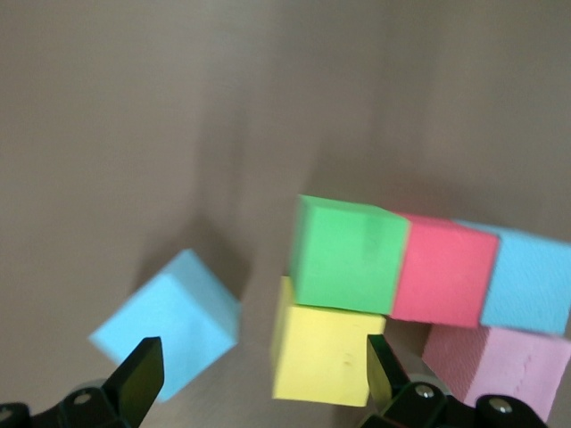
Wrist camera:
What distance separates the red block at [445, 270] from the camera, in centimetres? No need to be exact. From the lens, the red block at [445, 270] is about 21 centimetres away.
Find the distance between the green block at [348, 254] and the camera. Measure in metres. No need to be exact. The green block at [348, 254] appears at a camera distance of 0.21 metres.
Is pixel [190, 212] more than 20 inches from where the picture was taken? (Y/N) N
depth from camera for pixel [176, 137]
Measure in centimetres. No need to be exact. From the lens, pixel [176, 137] is about 25 centimetres away.
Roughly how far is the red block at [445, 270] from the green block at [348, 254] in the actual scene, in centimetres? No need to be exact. Straight-line distance, the red block at [445, 270] to the green block at [348, 254]: 6 centimetres.
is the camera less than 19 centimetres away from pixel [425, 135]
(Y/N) N
